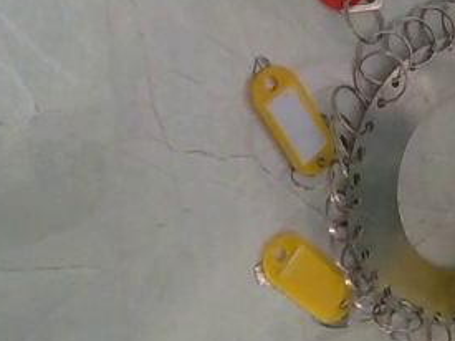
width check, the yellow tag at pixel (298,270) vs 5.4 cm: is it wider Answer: No.
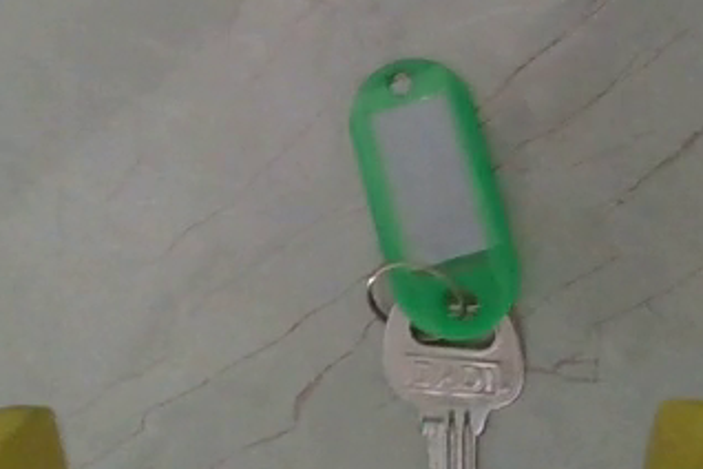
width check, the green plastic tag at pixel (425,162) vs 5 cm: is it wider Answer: No.
